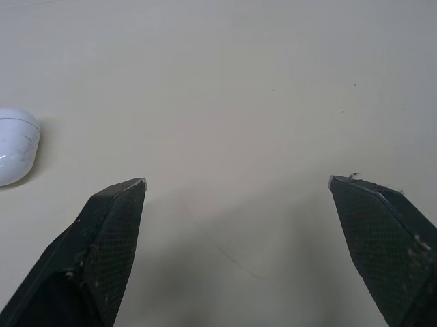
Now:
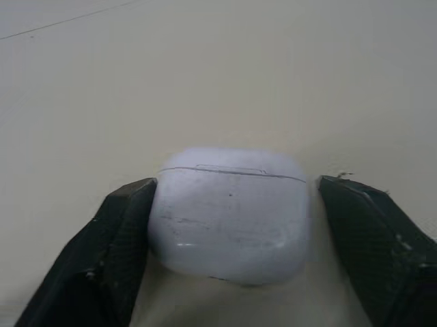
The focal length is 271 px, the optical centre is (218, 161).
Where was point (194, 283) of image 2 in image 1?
out of view
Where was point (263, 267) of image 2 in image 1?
out of view
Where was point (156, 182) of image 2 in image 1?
on the gripper
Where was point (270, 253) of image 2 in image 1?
out of view
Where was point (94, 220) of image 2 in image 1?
on the gripper
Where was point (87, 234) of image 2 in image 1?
on the gripper
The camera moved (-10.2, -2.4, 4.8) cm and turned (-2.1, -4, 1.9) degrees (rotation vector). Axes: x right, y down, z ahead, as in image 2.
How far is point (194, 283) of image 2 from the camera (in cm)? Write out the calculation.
Same point in image 1: out of view, so can't triangulate
Depth: about 8.9 cm
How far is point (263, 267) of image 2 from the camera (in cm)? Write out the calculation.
Same point in image 1: out of view, so can't triangulate
Depth: about 7.2 cm
